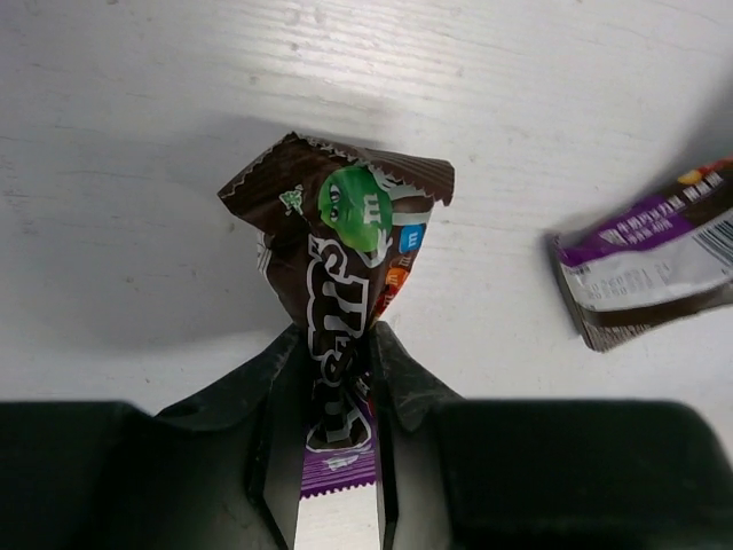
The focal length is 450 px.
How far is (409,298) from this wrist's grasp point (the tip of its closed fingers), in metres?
0.032

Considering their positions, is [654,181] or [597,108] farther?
[654,181]

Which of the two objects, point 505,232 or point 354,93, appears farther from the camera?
point 505,232

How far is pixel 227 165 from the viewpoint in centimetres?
12.8

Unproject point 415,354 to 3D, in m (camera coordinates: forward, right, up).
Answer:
(0.182, 0.023, -0.030)

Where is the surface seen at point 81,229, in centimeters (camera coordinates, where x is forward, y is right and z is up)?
(12.4, -7.7, 1.4)

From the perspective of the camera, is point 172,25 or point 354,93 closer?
point 172,25

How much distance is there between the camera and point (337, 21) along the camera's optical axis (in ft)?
0.393

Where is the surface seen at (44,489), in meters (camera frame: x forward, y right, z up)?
(0.032, -0.023, -0.015)

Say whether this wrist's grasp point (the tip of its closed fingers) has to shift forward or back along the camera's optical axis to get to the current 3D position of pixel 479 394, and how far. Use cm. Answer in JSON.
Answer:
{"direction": "forward", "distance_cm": 5.4}

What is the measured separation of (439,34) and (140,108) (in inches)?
3.36

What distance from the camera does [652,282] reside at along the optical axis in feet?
0.517

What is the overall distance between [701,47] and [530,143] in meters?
0.071

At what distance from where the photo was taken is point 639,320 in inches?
6.61

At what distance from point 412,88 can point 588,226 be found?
0.094 metres

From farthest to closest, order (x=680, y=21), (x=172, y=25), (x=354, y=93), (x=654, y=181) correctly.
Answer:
(x=654, y=181), (x=680, y=21), (x=354, y=93), (x=172, y=25)

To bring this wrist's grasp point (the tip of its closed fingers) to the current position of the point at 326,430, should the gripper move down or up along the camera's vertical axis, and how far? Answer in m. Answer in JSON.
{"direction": "down", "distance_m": 0.028}

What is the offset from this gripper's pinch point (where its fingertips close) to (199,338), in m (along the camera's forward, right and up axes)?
(0.001, -0.048, -0.003)

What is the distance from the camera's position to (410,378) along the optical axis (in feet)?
0.306

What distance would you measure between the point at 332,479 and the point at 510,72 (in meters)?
0.144

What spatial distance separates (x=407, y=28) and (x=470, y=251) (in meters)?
0.078

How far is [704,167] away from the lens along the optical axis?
0.553 feet

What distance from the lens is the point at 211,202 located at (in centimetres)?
13.1

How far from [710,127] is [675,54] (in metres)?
0.038

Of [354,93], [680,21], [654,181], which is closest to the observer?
[354,93]

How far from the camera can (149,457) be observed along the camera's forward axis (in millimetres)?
46

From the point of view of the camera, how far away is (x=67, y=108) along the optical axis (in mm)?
111
